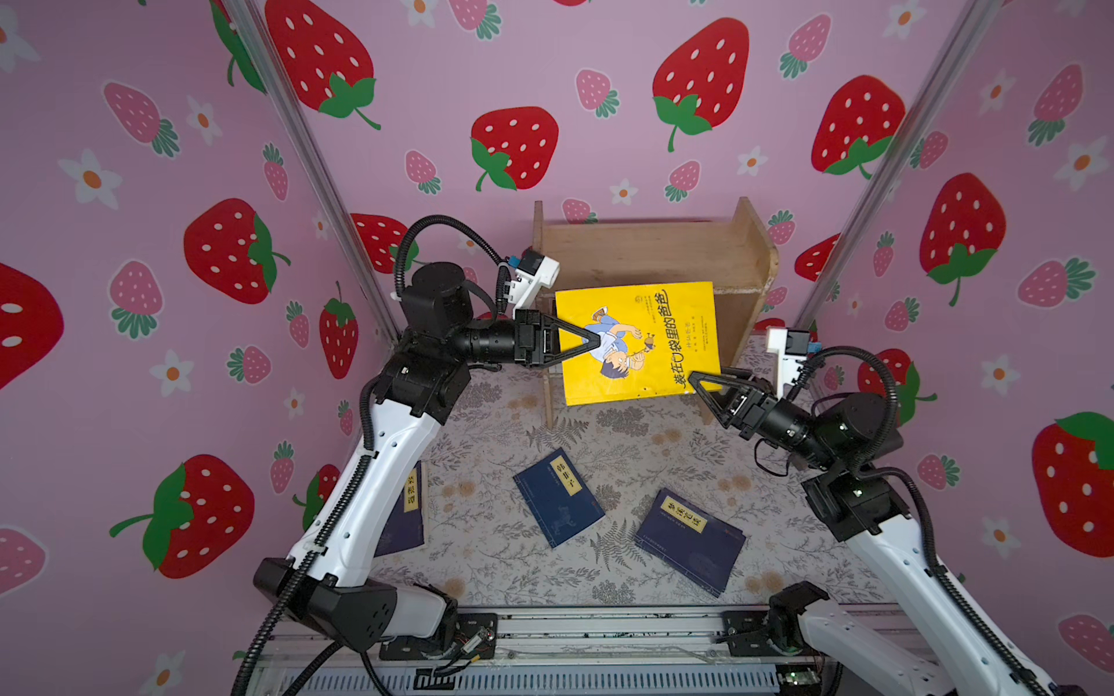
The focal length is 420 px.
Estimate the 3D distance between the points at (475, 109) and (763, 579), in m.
1.084
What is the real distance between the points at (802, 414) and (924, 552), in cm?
18.2
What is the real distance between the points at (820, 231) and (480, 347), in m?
0.940
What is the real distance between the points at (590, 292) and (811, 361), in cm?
28.7
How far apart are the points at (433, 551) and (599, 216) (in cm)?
82.7
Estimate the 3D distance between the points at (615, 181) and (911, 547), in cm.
83.3
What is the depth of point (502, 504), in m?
0.917
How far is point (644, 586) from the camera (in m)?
0.811
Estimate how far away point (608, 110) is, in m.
0.838
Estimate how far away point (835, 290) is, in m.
1.117
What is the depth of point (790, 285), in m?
1.172
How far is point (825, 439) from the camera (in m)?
0.494
